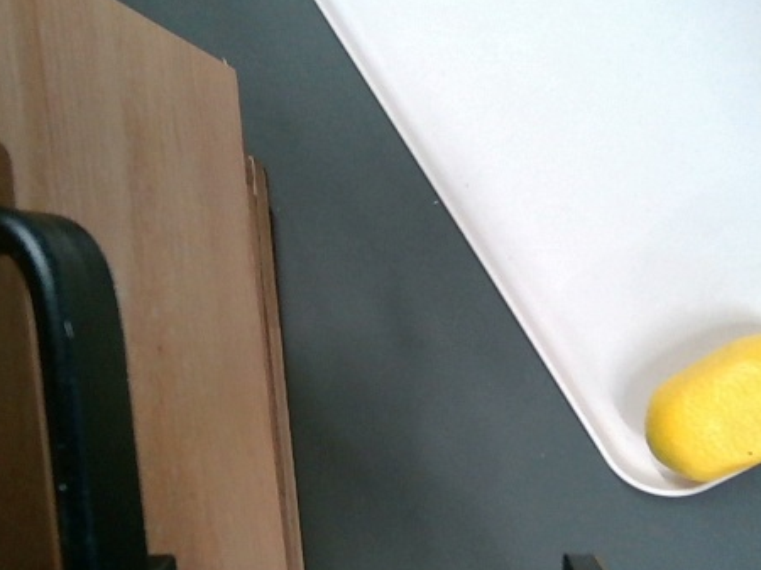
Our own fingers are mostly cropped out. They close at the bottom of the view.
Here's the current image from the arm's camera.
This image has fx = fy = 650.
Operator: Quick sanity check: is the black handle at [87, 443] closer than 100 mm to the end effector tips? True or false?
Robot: True
